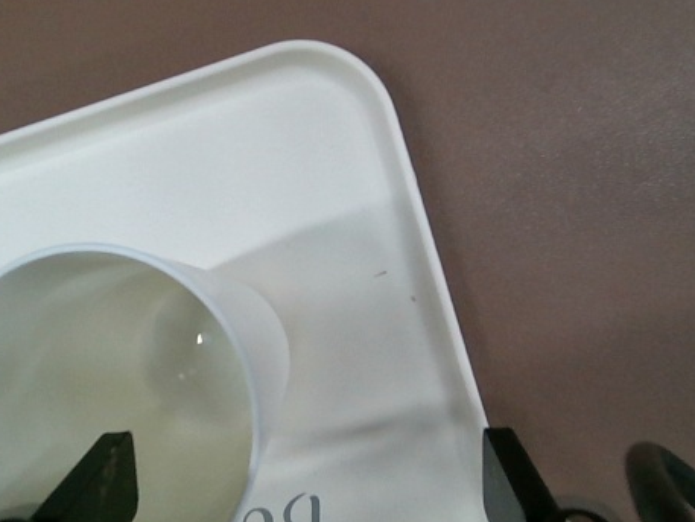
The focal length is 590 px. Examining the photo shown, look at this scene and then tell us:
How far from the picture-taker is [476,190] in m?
0.198

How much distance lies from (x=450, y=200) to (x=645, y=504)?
4.39 inches

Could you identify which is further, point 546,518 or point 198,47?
point 198,47

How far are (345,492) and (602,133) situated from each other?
148 millimetres

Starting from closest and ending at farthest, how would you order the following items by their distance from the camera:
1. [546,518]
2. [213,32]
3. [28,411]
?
[546,518]
[28,411]
[213,32]

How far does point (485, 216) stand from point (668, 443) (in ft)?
0.308

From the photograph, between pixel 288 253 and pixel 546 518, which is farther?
pixel 288 253

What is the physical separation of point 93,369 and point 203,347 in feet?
0.119

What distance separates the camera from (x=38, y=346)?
0.509 feet

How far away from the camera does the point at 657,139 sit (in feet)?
0.629

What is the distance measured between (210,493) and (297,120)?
120 mm

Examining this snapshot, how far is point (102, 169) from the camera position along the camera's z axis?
209mm

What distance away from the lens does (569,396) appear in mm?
196

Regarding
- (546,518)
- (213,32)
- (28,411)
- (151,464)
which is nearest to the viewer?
(546,518)

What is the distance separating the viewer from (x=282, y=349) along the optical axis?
197 millimetres

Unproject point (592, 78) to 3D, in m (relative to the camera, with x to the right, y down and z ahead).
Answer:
(0.082, -0.061, 0.193)

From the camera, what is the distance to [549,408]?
0.645 feet

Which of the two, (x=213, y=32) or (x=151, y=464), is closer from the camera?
(x=151, y=464)

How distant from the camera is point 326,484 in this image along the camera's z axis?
0.665ft

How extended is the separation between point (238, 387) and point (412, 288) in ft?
0.223

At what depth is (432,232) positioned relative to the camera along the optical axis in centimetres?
20.0

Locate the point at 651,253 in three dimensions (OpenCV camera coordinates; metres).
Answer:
(0.100, -0.003, 0.193)

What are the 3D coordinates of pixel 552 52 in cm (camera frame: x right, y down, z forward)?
(7.0, -7.1, 19.5)
